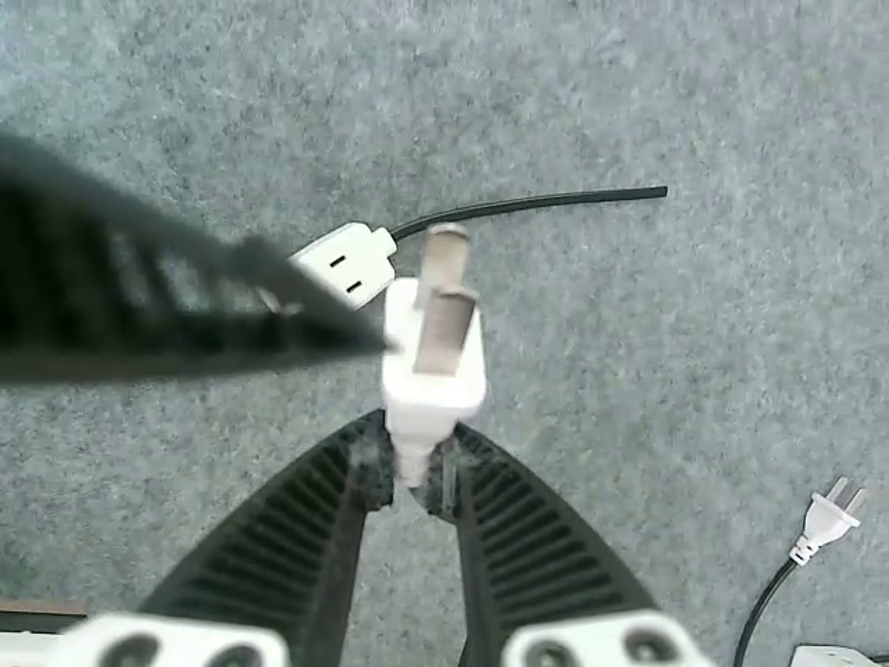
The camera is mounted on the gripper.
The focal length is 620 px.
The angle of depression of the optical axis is 74°.
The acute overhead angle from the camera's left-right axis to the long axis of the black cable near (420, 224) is 9°.
